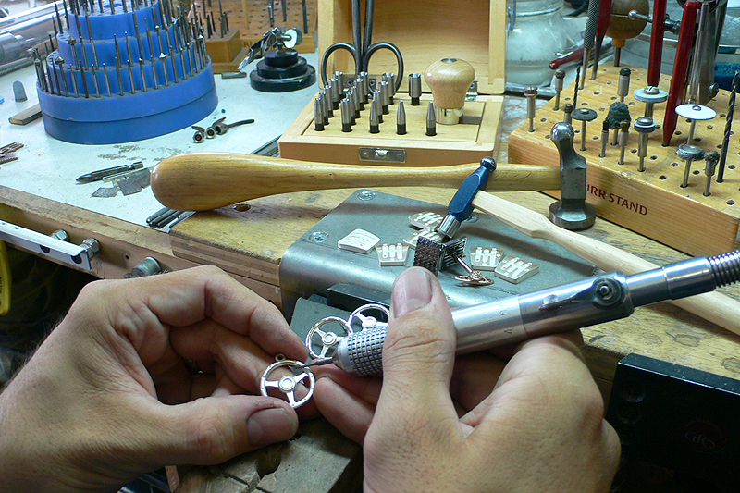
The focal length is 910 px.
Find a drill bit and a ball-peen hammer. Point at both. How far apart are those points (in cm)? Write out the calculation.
Drill bit: at (728, 129), depth ≈ 49.4 cm
Ball-peen hammer: at (303, 175), depth ≈ 52.7 cm
Difference across the image ≈ 23.4 cm
Depth difference = 52.7 - 49.4 = 3.3 cm
Total distance = sqrt(difference across the image^2 + depth difference^2) = sqrt(23.4^2 + 3.3^2) = 23.6 cm
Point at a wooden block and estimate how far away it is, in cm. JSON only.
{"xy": [411, 141], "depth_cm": 57.4}
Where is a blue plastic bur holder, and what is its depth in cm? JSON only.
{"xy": [129, 111], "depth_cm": 66.5}
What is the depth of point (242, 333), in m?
0.440
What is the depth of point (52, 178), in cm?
62.7
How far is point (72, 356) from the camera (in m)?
0.406
